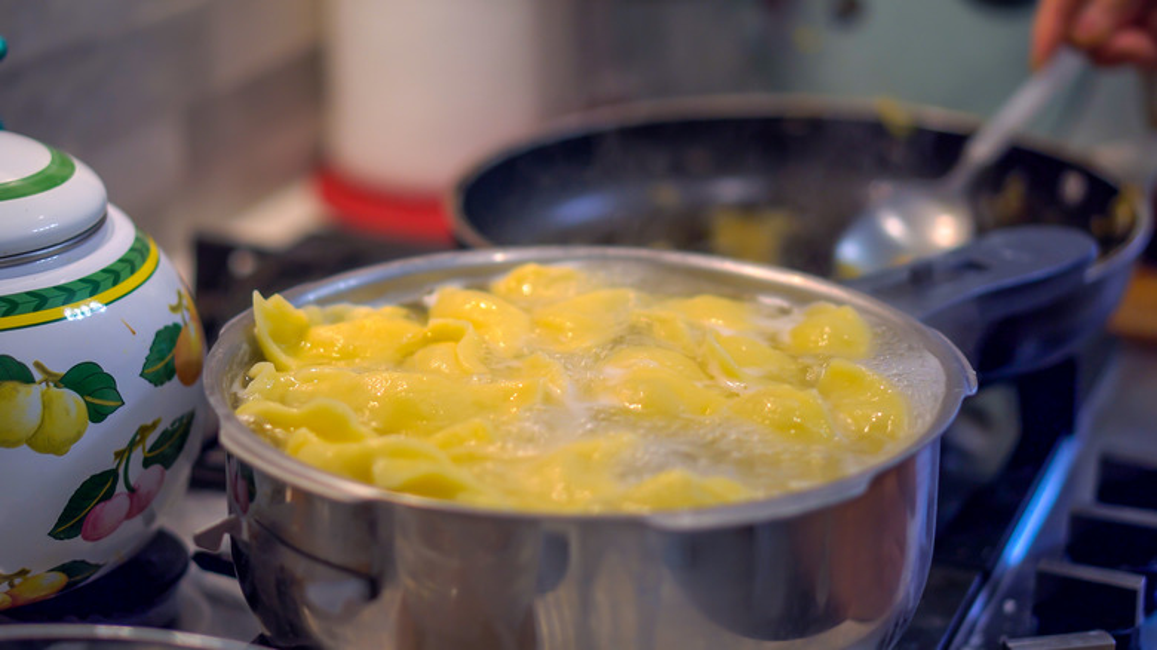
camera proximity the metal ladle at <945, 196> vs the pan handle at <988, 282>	pan handle
